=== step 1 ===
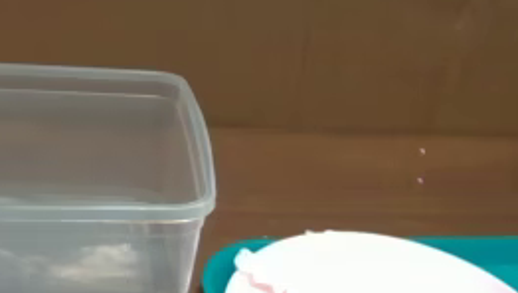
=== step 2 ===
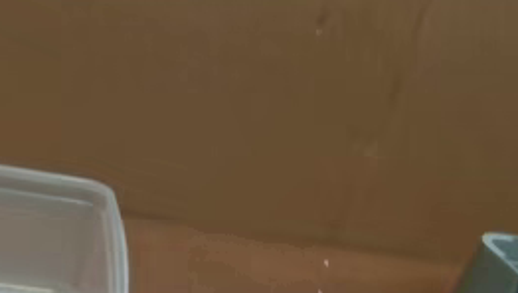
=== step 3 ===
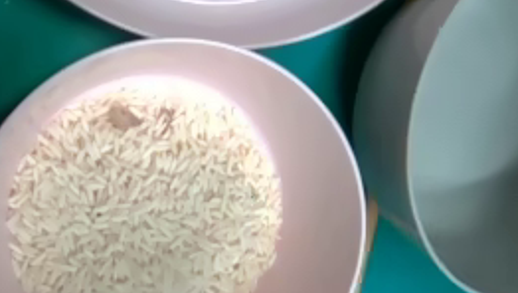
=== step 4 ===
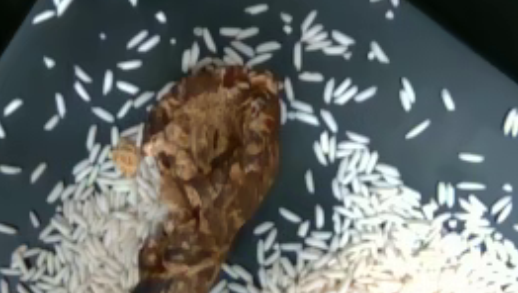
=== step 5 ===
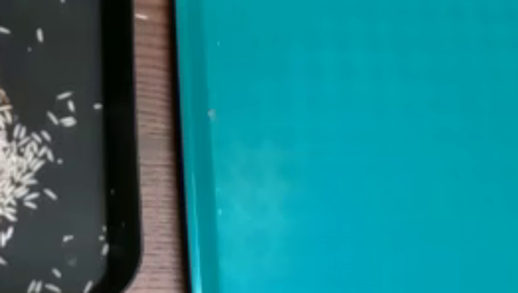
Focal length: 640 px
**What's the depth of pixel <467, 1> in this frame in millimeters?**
380

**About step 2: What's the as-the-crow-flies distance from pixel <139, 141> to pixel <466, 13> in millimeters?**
335

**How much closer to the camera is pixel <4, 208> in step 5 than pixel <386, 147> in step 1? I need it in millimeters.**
368

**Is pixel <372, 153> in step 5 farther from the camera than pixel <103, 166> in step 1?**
nope

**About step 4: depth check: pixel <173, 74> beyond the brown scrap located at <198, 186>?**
yep

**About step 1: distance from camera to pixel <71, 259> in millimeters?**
286

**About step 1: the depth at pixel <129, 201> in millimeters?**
467

